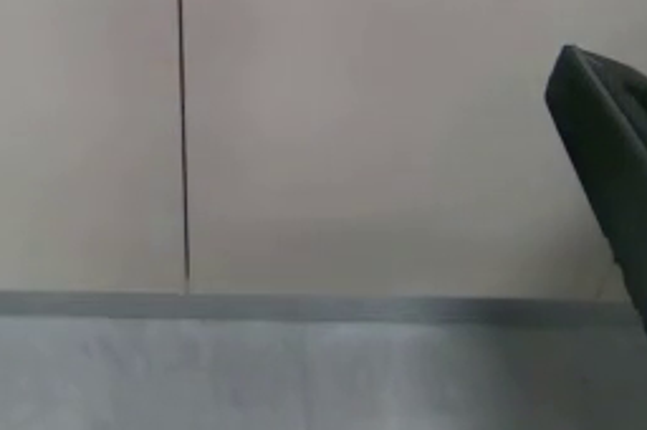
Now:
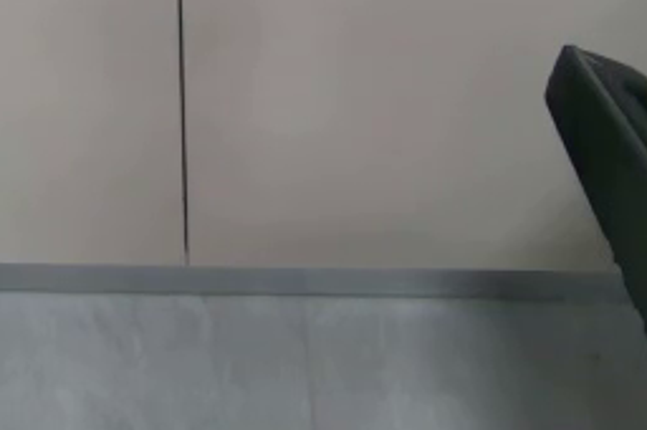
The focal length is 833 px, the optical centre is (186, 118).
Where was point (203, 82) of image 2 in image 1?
[203, 122]
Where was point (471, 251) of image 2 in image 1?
[463, 280]
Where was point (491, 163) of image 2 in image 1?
[481, 197]
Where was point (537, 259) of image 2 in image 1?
[527, 287]
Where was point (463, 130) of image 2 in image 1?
[454, 166]
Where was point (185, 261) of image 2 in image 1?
[186, 289]
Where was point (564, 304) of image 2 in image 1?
[555, 328]
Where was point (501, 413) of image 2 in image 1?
out of view
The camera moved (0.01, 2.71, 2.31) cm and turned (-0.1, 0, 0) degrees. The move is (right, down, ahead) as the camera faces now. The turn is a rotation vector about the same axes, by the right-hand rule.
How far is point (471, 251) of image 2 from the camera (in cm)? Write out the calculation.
In image 1: (463, 280)
Lens distortion: small
With the camera's turn undone = (463, 280) rotated by (0.1, 0, 0) degrees = (463, 278)
Shift in y = 278 − 251 = 27 px
Pixels from centre = 278 − 118 = 160 px
Depth = (focal length × move down − pixels from centre × move ahead) ÷ shift = (833 × 2.71 − 160 × 2.31) ÷ 27 = (2257.43 − 369.6) ÷ 27 = 1887.83 ÷ 27 = 69.9 cm
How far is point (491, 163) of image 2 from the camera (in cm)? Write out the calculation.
In image 1: (481, 197)
Lens distortion: small
With the camera's turn undone = (481, 197) rotated by (0.1, 0, 0) degrees = (481, 196)
Shift in y = 196 − 163 = 33 px
Pixels from centre = 196 − 118 = 78 px
Depth = (focal length × move down − pixels from centre × move ahead) ÷ shift = (833 × 2.71 − 78 × 2.31) ÷ 33 = (2257.43 − 180.18) ÷ 33 = 2077.25 ÷ 33 = 62.9 cm
